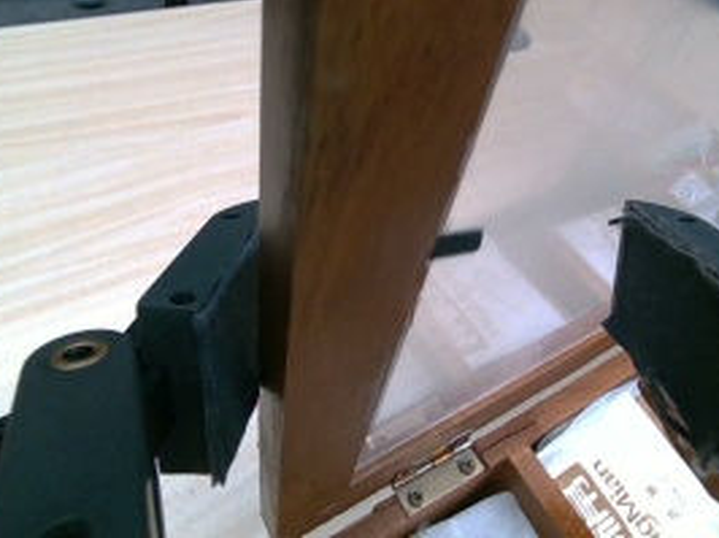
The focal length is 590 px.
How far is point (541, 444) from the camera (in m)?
0.162
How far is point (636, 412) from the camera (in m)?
0.184
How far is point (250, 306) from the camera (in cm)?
8.0
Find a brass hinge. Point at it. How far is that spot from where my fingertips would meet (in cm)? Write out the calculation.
Where the fingertips would meet: pixel (452, 252), depth: about 11.4 cm
Brass hinge: pixel (447, 469), depth: about 14.9 cm
Forward = object depth - fingertip depth = 14.9 - 11.4 = 3.5 cm
Right of the fingertips: about 0.2 cm
Down from the fingertips: about 5.8 cm
Total distance = sqrt(forward^2 + right^2 + down^2) = sqrt(3.5^2 + 0.2^2 + 5.8^2) = 6.8 cm
